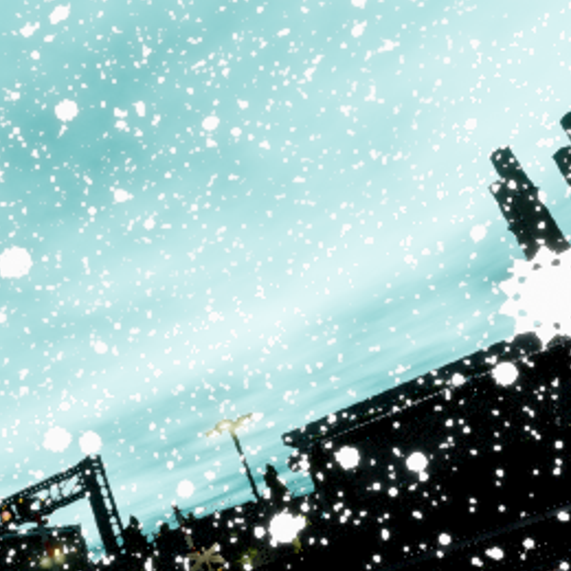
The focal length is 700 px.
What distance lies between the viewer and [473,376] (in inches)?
1724

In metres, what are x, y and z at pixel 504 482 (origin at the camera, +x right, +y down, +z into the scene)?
(7.65, 7.36, 26.62)

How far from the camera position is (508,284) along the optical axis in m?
1.40

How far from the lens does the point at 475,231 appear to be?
890 cm

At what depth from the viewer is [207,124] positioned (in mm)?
4934

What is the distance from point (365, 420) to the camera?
151ft

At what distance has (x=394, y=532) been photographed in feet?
88.5

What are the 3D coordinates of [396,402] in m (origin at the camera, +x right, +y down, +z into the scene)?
(6.60, 7.80, 45.89)

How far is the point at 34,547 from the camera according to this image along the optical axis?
66.9m

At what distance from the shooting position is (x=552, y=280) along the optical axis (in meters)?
1.37

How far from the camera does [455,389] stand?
4370cm
